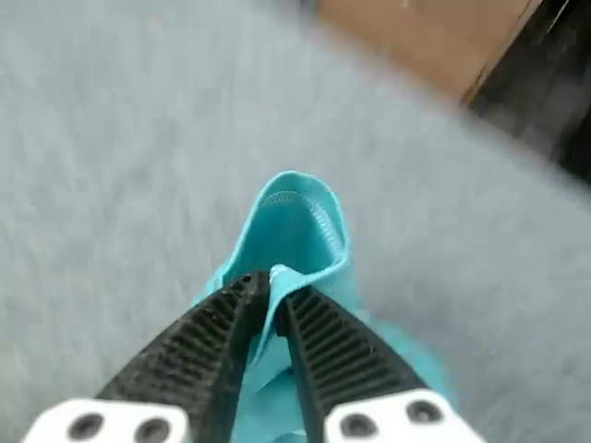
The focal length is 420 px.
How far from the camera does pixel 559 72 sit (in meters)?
1.350

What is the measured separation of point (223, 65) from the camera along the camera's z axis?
40.1 centimetres

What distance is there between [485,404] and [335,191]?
7.62 inches

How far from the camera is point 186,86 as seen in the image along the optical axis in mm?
393

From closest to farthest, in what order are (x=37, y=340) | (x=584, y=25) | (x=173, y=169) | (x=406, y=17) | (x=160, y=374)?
(x=160, y=374) → (x=37, y=340) → (x=173, y=169) → (x=406, y=17) → (x=584, y=25)

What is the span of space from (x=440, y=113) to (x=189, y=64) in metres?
0.240

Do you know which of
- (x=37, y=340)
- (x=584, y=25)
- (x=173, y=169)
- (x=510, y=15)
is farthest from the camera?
(x=584, y=25)

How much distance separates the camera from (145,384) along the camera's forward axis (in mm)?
85

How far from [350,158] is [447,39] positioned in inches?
26.68

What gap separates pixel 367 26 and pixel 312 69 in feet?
2.256

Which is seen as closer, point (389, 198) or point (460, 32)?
point (389, 198)

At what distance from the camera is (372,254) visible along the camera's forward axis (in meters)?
0.338

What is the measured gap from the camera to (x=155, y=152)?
366 millimetres

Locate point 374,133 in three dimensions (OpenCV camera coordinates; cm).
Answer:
(7.5, -7.4, 37.7)

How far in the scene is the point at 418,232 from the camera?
1.132 ft

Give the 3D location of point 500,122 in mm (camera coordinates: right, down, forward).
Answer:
(622, -278, 1252)

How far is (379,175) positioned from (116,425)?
318mm

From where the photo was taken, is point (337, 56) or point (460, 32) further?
point (460, 32)

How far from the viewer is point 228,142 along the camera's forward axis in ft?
1.220

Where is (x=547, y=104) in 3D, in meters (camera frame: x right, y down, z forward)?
(0.789, -0.342, 1.295)

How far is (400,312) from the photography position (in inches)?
12.67

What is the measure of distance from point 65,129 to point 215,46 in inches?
6.25
